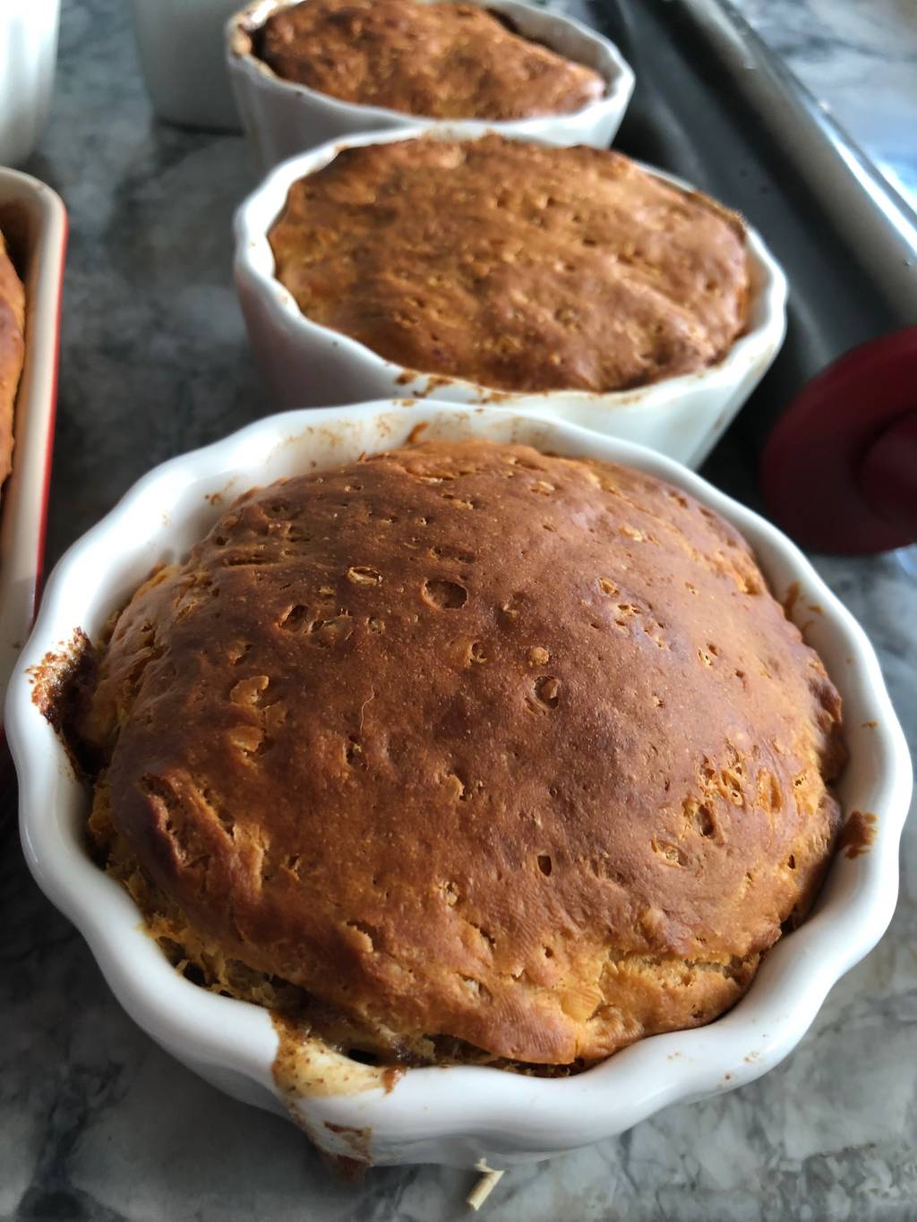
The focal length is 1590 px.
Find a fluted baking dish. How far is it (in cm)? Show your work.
Position in the image: (367, 373)
Edge pixels: (240, 290), (753, 388)
Span in the image = √((753 − 240)² + (388 − 290)²) = 522 px
Physical span ≈ 10.9 cm
Depth = focal length × physical span / span in the image = 1590 × 10.9 / 522 = 33.2 cm
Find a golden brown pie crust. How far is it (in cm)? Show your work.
Position in the image: (471, 754)
Edge pixels: (86, 712), (832, 797)
Span in the image = √((832 − 86)² + (797 − 712)²) = 751 px
Physical span ≈ 11.8 cm
Depth = focal length × physical span / span in the image = 1590 × 11.8 / 751 = 25.0 cm
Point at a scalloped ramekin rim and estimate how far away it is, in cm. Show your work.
Position in the image: (474, 391)
Edge pixels: (238, 235), (772, 352)
Span in the image = √((772 − 238)² + (352 − 235)²) = 547 px
Physical span ≈ 11.6 cm
Depth = focal length × physical span / span in the image = 1590 × 11.6 / 547 = 33.7 cm
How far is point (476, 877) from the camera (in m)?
0.238
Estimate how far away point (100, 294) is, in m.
0.413
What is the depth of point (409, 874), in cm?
23.6
